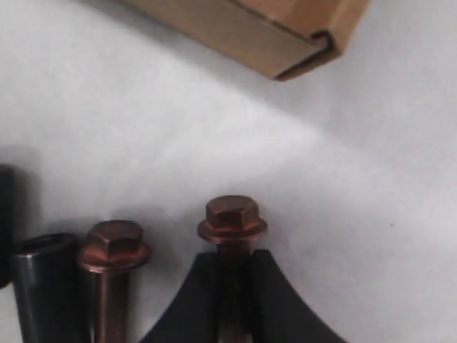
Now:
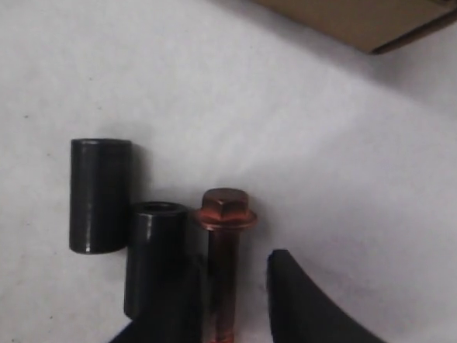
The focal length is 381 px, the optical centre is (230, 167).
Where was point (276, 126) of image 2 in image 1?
[176, 151]
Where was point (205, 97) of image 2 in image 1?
[97, 119]
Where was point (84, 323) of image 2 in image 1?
out of view
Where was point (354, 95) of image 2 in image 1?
[257, 120]
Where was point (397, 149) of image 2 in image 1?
[302, 177]
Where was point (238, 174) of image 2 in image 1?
[135, 202]
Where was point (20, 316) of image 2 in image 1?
out of view
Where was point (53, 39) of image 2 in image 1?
out of view
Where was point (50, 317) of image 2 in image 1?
out of view
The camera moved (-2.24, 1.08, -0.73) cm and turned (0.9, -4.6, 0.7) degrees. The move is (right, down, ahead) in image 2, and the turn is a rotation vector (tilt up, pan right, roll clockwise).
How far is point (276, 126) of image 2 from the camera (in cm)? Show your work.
Match in image 1: (176, 151)
Lens distortion: small
Corrected for the turn = (176, 151) rotated by (-0.9, 4.6, -0.7) degrees = (207, 158)
Shift in x = 207 − 276 = -69 px
Pixels from centre = 207 − 230 = -23 px
Depth = (focal length × move right − pixels from centre × move ahead) / shift = (381 × (-2.24) − (-23) × (-0.73)) / (-69) = (-853.44 − 16.79) / (-69) = -870.23 / (-69) = 12.6 cm
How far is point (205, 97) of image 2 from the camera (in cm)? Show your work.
Match in image 1: (97, 119)
Lens distortion: small
Corrected for the turn = (97, 119) rotated by (-0.9, 4.6, -0.7) degrees = (130, 128)
Shift in x = 130 − 205 = -75 px
Pixels from centre = 130 − 230 = -100 px
Depth = (focal length × move right − pixels from centre × move ahead) / shift = (381 × (-2.24) − (-100) × (-0.73)) / (-75) = (-853.44 − 73) / (-75) = -926.44 / (-75) = 12.4 cm
